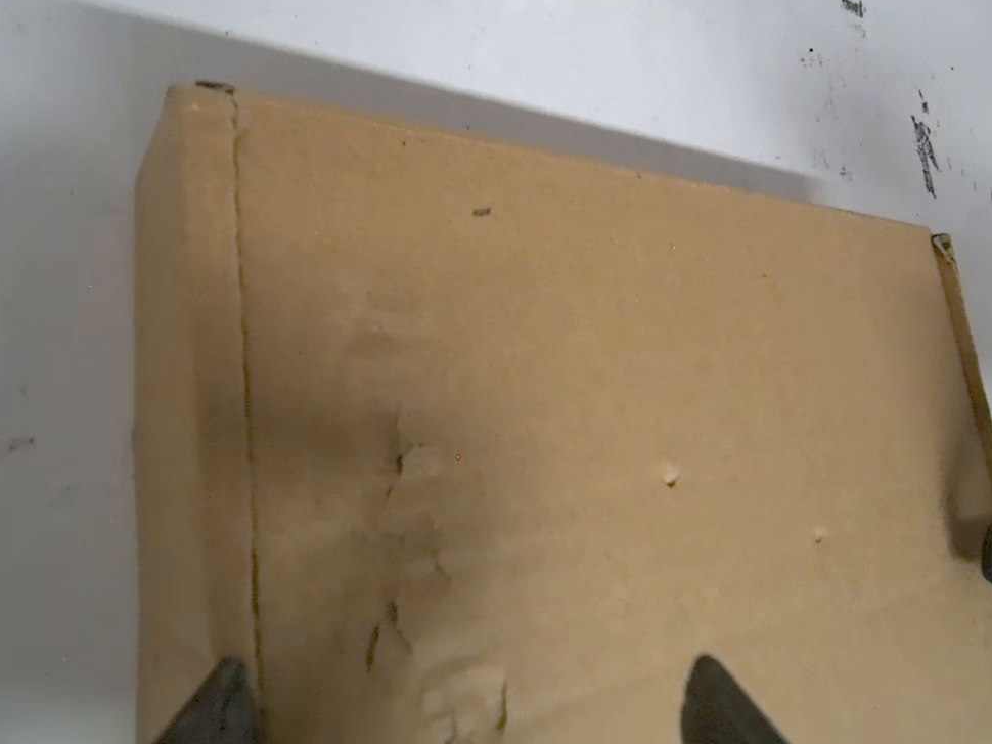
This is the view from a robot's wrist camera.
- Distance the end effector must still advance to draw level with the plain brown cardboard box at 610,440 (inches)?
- Approximately 2.3 in
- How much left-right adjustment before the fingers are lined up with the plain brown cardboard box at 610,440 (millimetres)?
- Right by 32 mm
